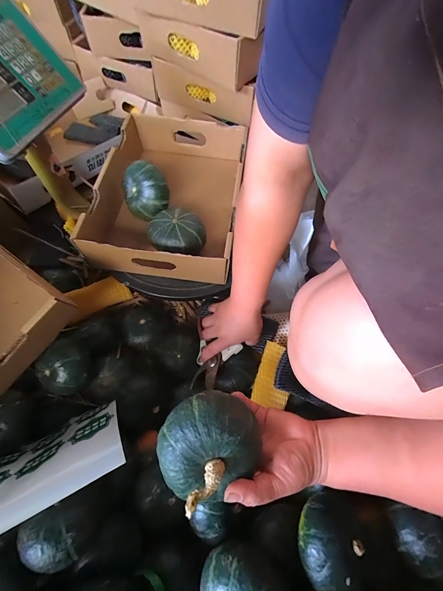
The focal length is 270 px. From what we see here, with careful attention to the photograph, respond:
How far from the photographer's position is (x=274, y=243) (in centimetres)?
33.5

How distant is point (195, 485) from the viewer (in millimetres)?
238

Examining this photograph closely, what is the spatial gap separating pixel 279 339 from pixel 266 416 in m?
0.23

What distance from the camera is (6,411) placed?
0.40 m

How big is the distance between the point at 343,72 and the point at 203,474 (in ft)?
1.06

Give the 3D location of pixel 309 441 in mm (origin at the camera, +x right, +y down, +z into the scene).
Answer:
(92, 152, 279)

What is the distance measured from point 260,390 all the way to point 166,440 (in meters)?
0.25

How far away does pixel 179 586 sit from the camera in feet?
1.08

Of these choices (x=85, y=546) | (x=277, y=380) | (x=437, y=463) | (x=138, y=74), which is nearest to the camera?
(x=437, y=463)

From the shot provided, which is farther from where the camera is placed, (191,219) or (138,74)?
(138,74)

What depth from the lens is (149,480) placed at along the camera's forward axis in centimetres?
37.3

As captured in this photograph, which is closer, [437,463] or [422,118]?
[422,118]

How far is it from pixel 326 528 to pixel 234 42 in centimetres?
74.0

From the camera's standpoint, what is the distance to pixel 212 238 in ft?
1.78

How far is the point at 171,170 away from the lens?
61.9 centimetres

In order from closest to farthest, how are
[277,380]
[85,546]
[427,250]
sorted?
[427,250] < [85,546] < [277,380]

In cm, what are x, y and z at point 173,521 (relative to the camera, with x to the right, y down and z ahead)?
(-6.6, 31.2, 36.9)

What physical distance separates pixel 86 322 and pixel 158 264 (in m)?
0.22

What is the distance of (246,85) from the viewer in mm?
563

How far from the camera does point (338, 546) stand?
293 mm

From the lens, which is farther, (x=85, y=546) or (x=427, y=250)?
(x=85, y=546)

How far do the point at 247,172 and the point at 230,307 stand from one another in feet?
0.66

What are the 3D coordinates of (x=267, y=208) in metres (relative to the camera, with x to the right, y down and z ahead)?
(0.051, -0.096, 0.295)
